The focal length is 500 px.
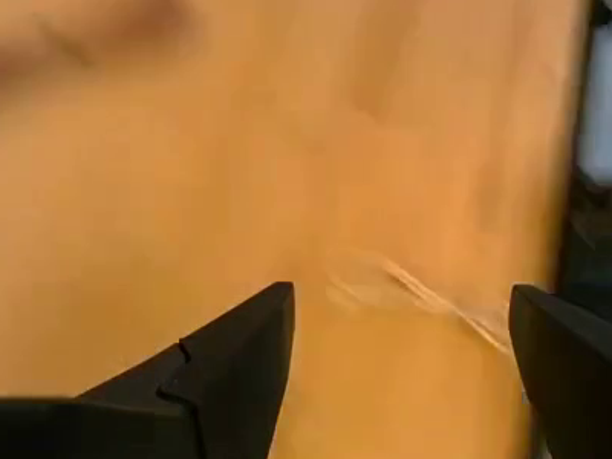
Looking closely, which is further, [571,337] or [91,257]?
[91,257]

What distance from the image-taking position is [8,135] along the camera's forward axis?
26.1 centimetres

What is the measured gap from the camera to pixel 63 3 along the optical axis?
27.9 cm

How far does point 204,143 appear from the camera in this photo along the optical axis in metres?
0.301

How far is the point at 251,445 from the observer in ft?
0.268

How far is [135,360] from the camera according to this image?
0.893ft

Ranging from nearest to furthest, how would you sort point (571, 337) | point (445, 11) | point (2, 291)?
point (571, 337) → point (2, 291) → point (445, 11)

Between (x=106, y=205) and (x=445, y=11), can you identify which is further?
(x=445, y=11)

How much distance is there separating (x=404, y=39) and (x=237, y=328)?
0.349 meters

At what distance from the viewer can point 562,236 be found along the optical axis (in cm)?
42.9

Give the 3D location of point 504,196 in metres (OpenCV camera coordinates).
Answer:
(0.167, -0.028, 0.403)

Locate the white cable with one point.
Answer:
[412,294]

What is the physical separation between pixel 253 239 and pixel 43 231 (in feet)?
0.360

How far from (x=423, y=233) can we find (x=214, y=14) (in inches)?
8.08

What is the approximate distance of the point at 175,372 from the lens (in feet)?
0.225

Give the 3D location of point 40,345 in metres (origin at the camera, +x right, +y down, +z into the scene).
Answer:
(-0.129, 0.056, 0.256)

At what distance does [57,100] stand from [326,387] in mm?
225

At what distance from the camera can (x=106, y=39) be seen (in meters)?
0.284
